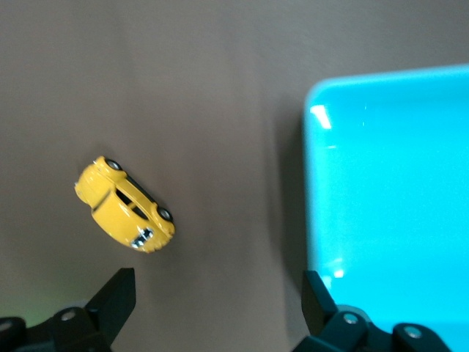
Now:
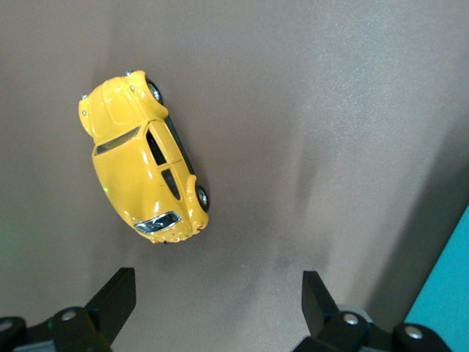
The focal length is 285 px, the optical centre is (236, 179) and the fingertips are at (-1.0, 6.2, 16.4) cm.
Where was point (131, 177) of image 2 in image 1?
[117, 218]
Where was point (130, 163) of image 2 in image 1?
[113, 211]
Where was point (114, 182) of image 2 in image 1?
[110, 225]
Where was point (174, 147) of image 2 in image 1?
[136, 191]
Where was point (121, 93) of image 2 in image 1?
[94, 174]
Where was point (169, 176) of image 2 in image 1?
[137, 209]
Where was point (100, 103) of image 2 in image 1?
[85, 183]
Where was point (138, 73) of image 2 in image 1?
[100, 159]
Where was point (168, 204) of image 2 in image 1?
[143, 225]
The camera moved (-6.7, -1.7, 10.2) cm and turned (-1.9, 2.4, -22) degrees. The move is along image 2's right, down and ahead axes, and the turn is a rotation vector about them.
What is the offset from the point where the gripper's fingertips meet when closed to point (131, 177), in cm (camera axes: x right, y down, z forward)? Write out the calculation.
Same point in image 1: (117, 218)
Lens distortion: small
Without the rotation = (117, 218) rotated by (1.9, -2.4, 22) degrees = (99, 159)
Disparity in x = 99 - 131 = -32 px
Pixels from centre = 99 - 236 = -137 px
Depth = (focal length * move right - pixels from centre * move ahead) / disparity = (285 * (-6.7) - (-137) * 10.2) / (-32) = (-1909.5 - (-1397.4)) / (-32) = -512.1 / (-32) = 16.0 cm
Right of the camera = (x - centre x) * depth / focal length = (131 - 236) * 16.0 / 285 = -5.9 cm
Down from the camera = (y - centre y) * depth / focal length = (177 - 179) * 16.0 / 285 = -0.1 cm
Offset = (right, down, depth) - fingertips = (-5.9, -0.1, 16.0) - (-1.0, 6.2, 16.4) = (-4.9, -6.3, -0.4) cm
Between the fingers? no
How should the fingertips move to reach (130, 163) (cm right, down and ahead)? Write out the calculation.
Same point in image 1: (113, 211)
Lens distortion: small
Without the rotation = (113, 211) rotated by (1.9, -2.4, 22) degrees = (98, 151)
Disparity in x = 98 - 130 = -32 px
Pixels from centre = 98 - 236 = -138 px
Depth = (focal length * move right - pixels from centre * move ahead) / disparity = (285 * (-6.7) - (-138) * 10.2) / (-32) = (-1909.5 - (-1407.6)) / (-32) = -501.9 / (-32) = 15.7 cm
Right of the camera = (x - centre x) * depth / focal length = (130 - 236) * 15.7 / 285 = -5.8 cm
Down from the camera = (y - centre y) * depth / focal length = (163 - 179) * 15.7 / 285 = -0.9 cm
Offset = (right, down, depth) - fingertips = (-5.8, -0.9, 15.7) - (-1.0, 6.2, 16.4) = (-4.8, -7.1, -0.7) cm
Between the fingers? no
